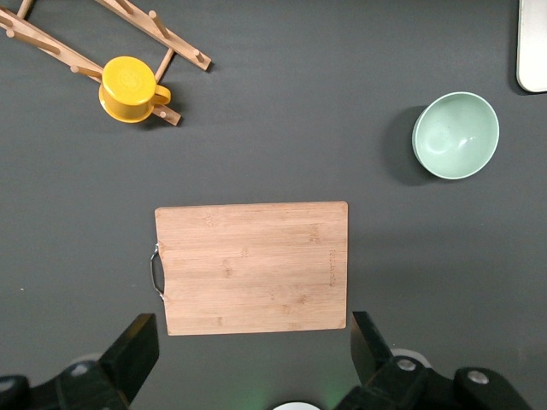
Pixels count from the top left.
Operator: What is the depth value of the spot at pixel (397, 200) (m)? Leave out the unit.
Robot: 0.586
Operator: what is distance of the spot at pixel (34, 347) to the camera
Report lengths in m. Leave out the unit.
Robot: 0.615
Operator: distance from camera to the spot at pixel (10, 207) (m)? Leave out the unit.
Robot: 0.566
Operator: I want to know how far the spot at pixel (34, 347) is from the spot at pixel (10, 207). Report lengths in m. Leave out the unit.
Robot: 0.265
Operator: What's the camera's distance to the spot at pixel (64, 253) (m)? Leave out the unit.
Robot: 0.584
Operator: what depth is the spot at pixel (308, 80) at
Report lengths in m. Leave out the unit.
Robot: 0.544
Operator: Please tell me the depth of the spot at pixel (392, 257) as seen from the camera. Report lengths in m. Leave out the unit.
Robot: 0.605
